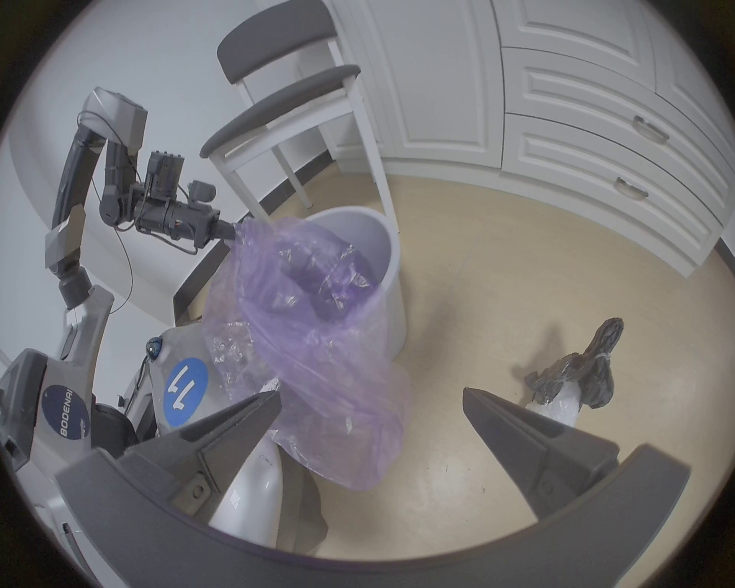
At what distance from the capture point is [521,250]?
42.0cm

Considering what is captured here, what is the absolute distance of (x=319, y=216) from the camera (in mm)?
305

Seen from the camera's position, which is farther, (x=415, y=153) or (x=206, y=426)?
(x=415, y=153)

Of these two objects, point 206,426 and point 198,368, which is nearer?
point 206,426

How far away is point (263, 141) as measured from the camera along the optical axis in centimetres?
32.5

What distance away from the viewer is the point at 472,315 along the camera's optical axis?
1.259 ft

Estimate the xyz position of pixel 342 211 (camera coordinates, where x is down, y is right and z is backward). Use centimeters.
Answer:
(-12.8, -3.8, -29.1)

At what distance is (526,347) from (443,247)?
0.310 meters

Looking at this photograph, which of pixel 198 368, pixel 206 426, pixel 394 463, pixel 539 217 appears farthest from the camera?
pixel 539 217

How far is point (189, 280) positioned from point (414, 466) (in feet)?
3.700

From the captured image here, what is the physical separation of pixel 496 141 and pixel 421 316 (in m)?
0.556

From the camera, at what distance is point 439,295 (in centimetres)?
43.3

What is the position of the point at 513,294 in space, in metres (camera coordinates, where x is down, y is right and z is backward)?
(-0.001, 0.321, -0.373)

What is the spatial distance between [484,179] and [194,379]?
874mm

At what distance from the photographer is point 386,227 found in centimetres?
24.0

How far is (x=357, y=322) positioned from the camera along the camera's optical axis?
0.174 meters

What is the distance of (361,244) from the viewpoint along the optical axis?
0.309 m

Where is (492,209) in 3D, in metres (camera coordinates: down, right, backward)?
(-0.264, 0.387, -0.521)

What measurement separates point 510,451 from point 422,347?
1.128 ft

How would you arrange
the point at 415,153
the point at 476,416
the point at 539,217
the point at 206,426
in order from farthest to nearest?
the point at 415,153 → the point at 539,217 → the point at 476,416 → the point at 206,426

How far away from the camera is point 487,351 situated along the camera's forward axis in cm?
33.6

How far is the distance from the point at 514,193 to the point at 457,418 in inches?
26.94

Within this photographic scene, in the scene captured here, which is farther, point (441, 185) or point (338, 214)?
point (441, 185)
